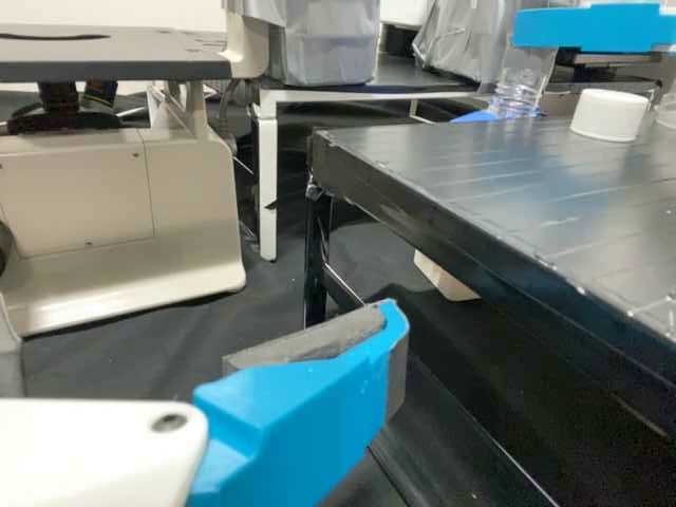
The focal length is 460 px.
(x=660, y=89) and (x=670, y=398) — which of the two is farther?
(x=660, y=89)

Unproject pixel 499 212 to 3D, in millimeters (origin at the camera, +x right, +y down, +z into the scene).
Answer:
(60, -15, 173)

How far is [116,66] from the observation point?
0.849 ft

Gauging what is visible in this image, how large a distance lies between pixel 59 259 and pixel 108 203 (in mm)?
51

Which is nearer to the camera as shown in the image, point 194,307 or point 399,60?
point 194,307

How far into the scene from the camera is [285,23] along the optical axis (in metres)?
0.34

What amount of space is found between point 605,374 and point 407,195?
9.9 cm

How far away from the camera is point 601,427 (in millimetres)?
290

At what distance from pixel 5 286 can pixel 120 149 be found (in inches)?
4.75

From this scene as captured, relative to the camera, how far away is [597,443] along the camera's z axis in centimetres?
28.0

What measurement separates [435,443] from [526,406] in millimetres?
78

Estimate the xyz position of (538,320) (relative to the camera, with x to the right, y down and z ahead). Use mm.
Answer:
(62, 21, 145)

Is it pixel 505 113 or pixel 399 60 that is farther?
pixel 399 60

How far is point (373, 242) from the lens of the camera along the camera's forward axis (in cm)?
46.6

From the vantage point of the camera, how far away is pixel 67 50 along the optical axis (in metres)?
0.28

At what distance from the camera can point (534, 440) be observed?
0.28 metres

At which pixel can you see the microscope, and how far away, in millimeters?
(105, 211), 325 millimeters

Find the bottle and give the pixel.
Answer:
(517,89)

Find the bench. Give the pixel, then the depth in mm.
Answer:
[476,200], 183 mm

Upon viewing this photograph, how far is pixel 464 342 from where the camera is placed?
0.35 meters
